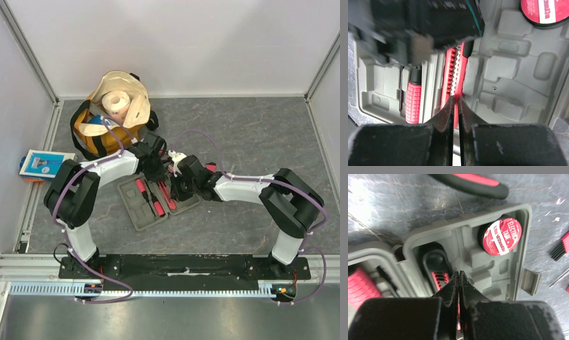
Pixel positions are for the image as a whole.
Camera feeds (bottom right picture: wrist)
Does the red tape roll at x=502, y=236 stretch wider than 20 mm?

Yes

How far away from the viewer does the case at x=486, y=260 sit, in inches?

5.9 in

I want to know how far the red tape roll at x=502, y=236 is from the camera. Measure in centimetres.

13.0 cm

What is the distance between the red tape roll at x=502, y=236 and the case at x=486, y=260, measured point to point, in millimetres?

34 mm

